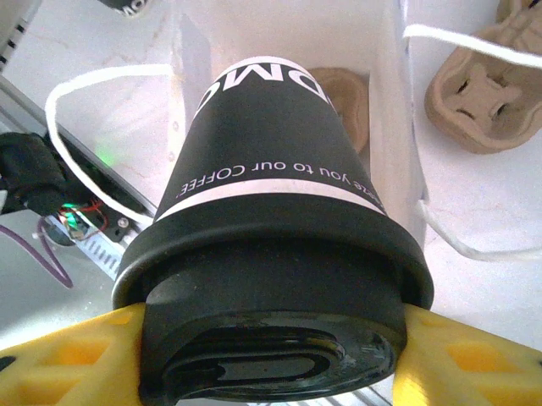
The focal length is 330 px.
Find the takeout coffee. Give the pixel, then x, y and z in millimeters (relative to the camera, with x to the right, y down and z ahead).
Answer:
(279,194), at (2, -2, 74)

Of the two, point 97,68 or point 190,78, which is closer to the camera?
point 190,78

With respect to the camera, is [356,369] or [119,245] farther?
[119,245]

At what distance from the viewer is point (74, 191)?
0.445 metres

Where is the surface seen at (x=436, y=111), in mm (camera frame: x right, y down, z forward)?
(164, -90, 325)

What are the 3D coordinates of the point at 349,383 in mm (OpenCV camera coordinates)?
(23, 52, 96)

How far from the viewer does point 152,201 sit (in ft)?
1.552

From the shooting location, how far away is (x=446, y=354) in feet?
0.218

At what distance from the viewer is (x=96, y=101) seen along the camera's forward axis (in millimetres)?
489

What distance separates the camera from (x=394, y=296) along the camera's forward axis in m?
0.076

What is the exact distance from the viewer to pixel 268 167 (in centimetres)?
8.2

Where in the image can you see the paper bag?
[396,93]

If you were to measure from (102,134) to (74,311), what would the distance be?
275 millimetres

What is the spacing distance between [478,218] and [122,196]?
0.464m

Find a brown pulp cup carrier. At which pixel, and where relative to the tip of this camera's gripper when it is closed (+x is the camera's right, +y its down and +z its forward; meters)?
[343,101], offset (0.084, -0.150, 0.288)

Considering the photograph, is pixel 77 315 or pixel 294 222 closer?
pixel 294 222

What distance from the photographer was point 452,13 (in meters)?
0.385

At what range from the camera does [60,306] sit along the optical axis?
51.3cm

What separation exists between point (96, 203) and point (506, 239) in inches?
21.01

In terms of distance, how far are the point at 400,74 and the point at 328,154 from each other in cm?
10.7
